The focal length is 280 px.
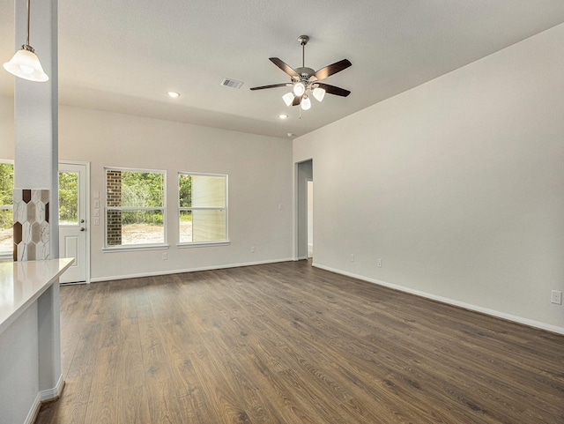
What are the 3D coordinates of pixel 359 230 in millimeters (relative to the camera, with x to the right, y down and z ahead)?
(1356, 322, 4902)

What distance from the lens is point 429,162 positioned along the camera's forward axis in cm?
379

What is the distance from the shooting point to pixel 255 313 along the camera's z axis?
3.31 meters

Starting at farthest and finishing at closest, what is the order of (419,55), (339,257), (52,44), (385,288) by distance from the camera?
(339,257) > (385,288) > (419,55) > (52,44)

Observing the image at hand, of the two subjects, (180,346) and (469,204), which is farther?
(469,204)

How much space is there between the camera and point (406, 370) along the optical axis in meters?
2.10

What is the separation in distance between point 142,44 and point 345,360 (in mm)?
3563

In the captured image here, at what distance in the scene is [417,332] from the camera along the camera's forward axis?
274 cm

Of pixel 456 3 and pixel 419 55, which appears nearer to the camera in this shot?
pixel 456 3

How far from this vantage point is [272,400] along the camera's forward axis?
1.78m

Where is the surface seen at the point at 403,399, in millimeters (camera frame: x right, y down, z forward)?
(762, 1180, 1772)

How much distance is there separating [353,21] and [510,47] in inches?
70.7

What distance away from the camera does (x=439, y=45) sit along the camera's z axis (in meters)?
2.94

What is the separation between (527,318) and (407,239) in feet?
5.08

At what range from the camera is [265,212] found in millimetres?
6406

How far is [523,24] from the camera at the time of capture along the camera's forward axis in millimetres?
2619

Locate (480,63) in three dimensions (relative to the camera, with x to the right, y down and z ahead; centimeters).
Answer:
(226, -169, 321)

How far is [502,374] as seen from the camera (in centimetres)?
204

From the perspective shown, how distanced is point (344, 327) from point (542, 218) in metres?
2.24

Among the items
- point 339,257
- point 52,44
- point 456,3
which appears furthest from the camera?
point 339,257

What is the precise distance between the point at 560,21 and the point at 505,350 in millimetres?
3000

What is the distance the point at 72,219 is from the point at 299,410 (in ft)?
15.5

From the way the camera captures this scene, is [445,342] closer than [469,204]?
Yes
